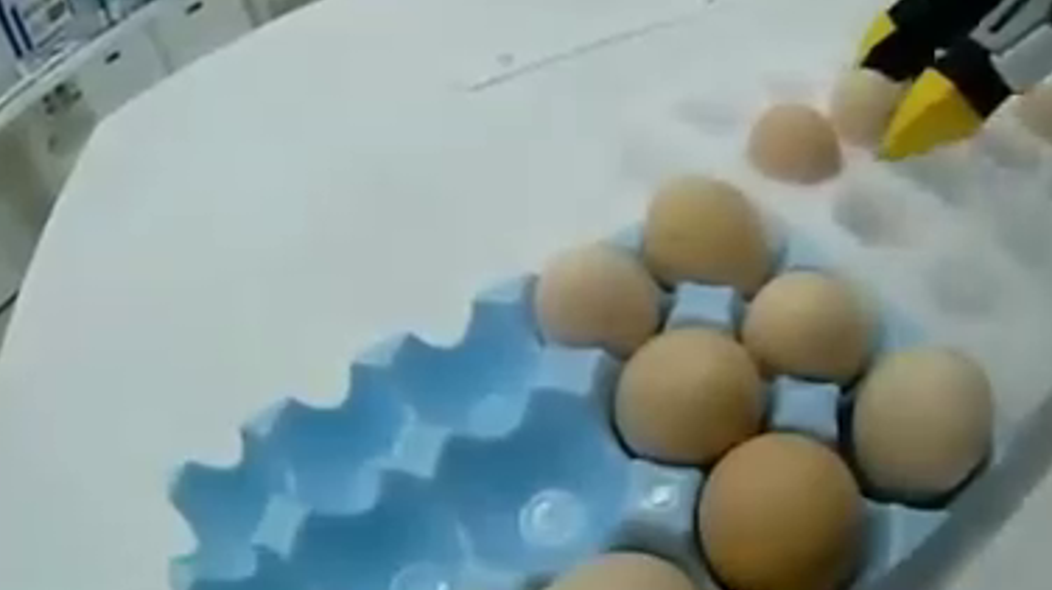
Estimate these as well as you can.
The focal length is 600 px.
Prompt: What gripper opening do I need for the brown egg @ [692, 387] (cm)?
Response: About 3.9 centimetres

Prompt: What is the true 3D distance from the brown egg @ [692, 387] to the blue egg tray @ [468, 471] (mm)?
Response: About 66 millimetres

